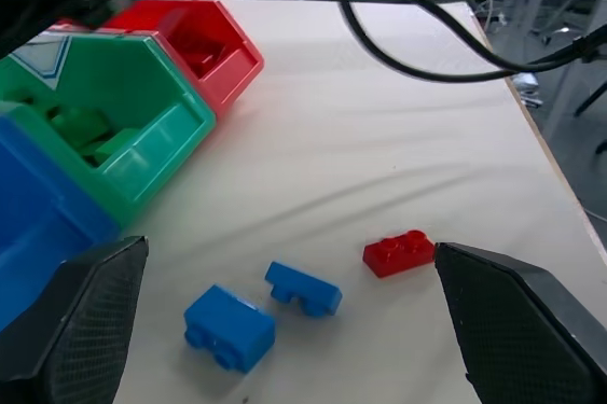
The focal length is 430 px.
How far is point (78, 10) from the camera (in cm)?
13.2
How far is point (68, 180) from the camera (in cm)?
17.2
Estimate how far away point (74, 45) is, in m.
0.260
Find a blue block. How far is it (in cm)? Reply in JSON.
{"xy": [224, 324], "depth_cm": 16.4}
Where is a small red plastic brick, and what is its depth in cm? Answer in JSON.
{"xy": [389, 256], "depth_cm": 20.0}
